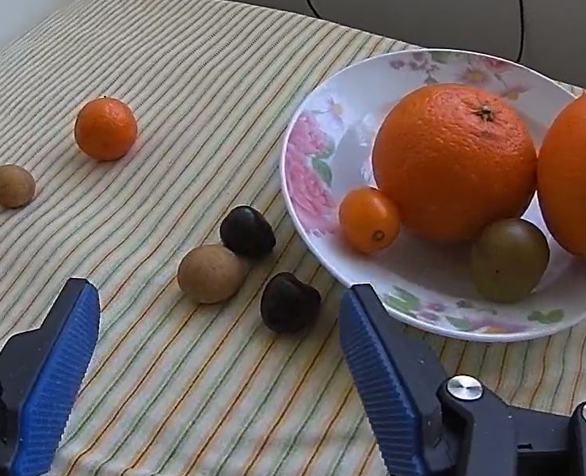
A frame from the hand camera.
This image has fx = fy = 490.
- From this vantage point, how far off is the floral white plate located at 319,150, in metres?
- Approximately 0.227m.
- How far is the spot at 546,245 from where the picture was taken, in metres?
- Approximately 0.168m.
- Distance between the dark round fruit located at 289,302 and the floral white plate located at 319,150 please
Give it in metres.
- Approximately 0.077m.
